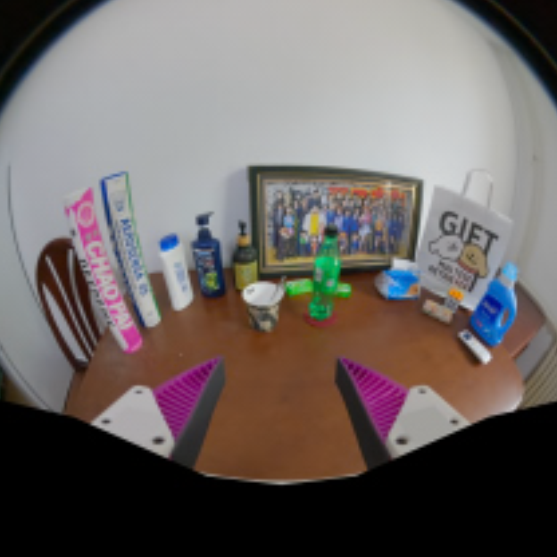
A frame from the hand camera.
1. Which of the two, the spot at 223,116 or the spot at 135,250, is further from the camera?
The spot at 223,116.
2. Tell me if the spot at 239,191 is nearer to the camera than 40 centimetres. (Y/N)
N.
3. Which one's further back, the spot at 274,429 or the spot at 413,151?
The spot at 413,151.
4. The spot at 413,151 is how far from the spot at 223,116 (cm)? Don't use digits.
Sixty-eight centimetres.
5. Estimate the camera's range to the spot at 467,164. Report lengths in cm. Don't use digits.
Seventy-one centimetres.
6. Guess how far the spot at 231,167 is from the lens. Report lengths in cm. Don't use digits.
Sixty-five centimetres.
